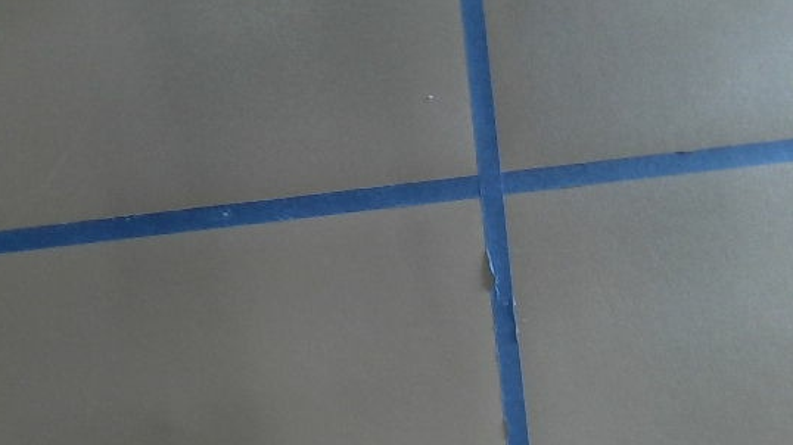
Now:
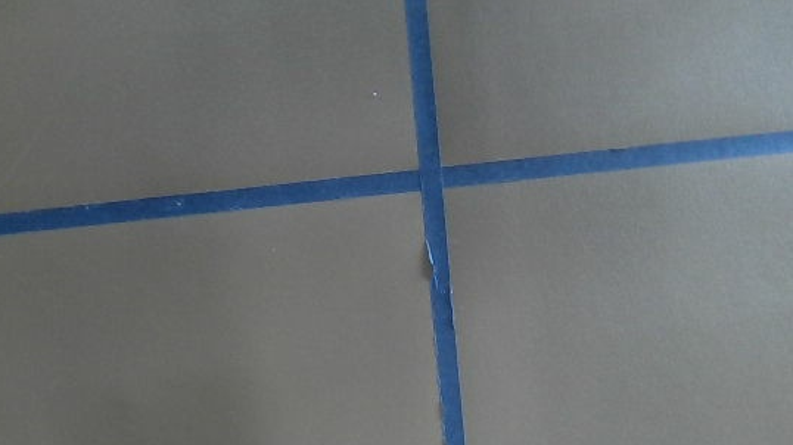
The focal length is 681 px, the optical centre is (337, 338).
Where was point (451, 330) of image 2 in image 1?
[515, 344]
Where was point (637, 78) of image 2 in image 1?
[703, 79]
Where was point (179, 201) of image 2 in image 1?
[225, 211]
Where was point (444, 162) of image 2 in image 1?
[504, 168]
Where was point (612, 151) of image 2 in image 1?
[679, 153]
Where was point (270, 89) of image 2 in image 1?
[321, 93]
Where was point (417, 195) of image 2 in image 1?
[476, 202]
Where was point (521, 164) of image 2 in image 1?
[584, 168]
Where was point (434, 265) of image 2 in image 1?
[495, 276]
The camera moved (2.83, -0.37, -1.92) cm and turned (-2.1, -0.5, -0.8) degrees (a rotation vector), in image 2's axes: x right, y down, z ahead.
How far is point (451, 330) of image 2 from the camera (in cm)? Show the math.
In image 1: (515, 344)
Lens distortion: small
With the camera's turn undone = (515, 344) rotated by (2.1, 0.5, 0.8) degrees = (521, 322)
Disparity in x = 521 - 451 = 70 px
Pixels from centre = 521 - 337 = 184 px
Depth = (focal length · move right - pixels from centre · move ahead) / disparity = (681 · 2.83 - 184 · (-1.92)) / 70 = (1927.23 - (-353.28)) / 70 = 2280.51 / 70 = 32.6 cm
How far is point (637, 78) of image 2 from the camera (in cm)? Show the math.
In image 1: (703, 79)
Lens distortion: small
With the camera's turn undone = (703, 79) rotated by (2.1, 0.5, 0.8) degrees = (720, 54)
Disparity in x = 720 - 637 = 83 px
Pixels from centre = 720 - 337 = 383 px
Depth = (focal length · move right - pixels from centre · move ahead) / disparity = (681 · 2.83 - 383 · (-1.92)) / 83 = (1927.23 - (-735.36)) / 83 = 2662.59 / 83 = 32.1 cm
